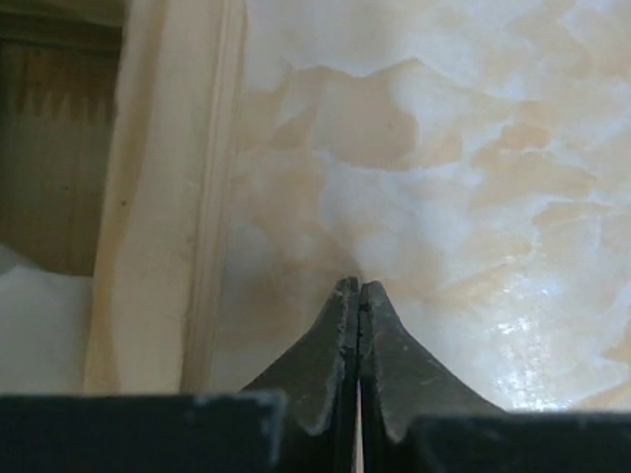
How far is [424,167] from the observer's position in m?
0.151

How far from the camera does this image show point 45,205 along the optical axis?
0.146m

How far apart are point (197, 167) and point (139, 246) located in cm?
1.7

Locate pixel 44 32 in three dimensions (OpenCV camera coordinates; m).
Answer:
(-0.059, -0.045, 0.130)

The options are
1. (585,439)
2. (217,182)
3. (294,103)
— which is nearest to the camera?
(585,439)

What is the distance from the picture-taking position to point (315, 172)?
150mm

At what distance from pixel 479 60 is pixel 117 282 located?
10.6cm

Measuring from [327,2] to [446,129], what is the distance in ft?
0.148

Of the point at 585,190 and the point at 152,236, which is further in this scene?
the point at 585,190

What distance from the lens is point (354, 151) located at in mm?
150

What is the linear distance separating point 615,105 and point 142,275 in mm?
130

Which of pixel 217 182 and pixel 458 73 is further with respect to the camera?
pixel 458 73

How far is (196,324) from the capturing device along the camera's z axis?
11.4 cm

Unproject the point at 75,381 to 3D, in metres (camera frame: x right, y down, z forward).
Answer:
(-0.046, 0.028, 0.117)

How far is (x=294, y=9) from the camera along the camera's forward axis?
0.148 m

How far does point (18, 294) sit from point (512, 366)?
0.119 meters

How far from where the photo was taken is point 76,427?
0.113 ft

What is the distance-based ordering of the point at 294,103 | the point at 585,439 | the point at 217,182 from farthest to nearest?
the point at 294,103 > the point at 217,182 > the point at 585,439

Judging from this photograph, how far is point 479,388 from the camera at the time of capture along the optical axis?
0.154m

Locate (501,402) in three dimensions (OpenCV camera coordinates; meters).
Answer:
(0.050, 0.045, 0.154)

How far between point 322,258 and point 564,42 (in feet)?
0.288

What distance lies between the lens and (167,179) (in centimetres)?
10.2

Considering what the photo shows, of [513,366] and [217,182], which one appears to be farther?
[513,366]
